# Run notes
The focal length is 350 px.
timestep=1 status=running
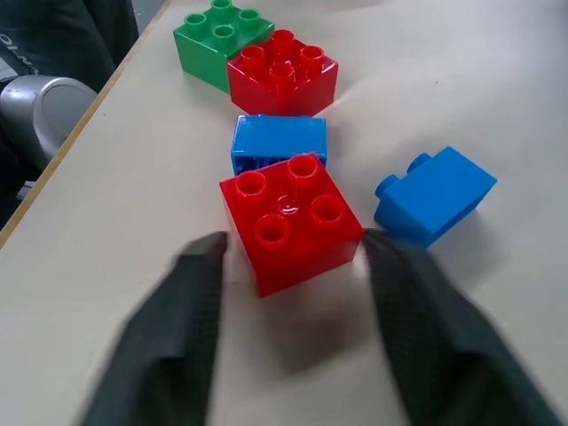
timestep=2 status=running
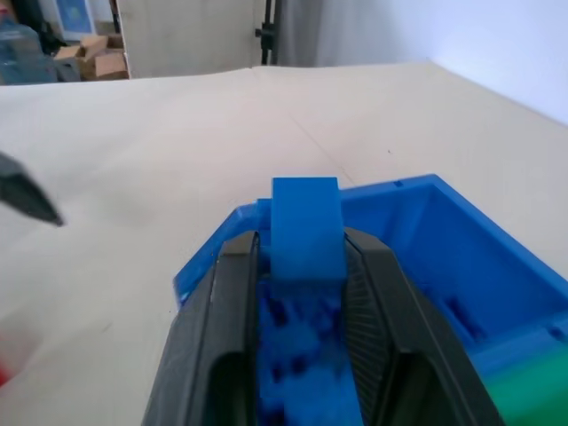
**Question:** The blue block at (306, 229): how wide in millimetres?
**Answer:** 18 millimetres

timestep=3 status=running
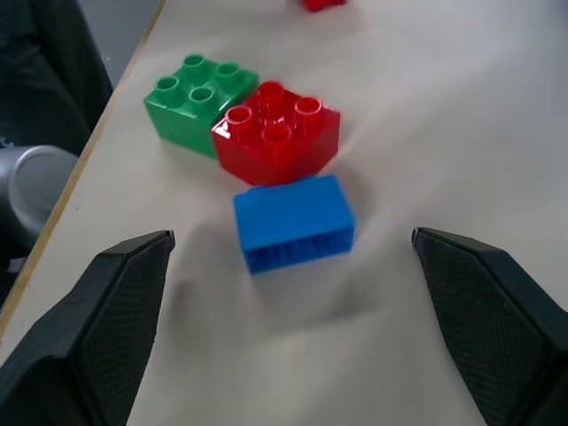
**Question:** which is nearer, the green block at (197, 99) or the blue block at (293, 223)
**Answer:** the blue block

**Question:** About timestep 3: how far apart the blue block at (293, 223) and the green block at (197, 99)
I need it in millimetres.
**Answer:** 60 millimetres

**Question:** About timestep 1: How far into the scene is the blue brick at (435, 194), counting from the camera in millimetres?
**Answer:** 102 millimetres

